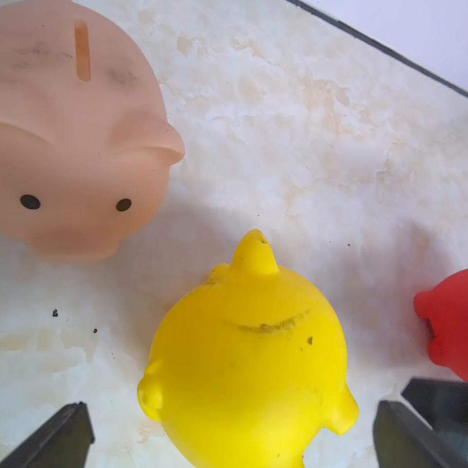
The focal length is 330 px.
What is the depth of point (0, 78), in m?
0.117
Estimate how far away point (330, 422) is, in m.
0.160
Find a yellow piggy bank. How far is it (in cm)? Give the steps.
Position in the image: (243, 389)
Edges: (183, 454), (332, 309)
Size in pixels = √((332 - 183)² + (454 - 309)²) = 208 px
Actual size ≈ 9.6 cm
Distance from the camera = focal length · actual size / size in pixels = 330 · 9.6 / 208 = 15.2 cm
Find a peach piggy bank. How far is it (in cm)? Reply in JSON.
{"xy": [65, 144], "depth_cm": 12.4}
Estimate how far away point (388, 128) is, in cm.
43.0
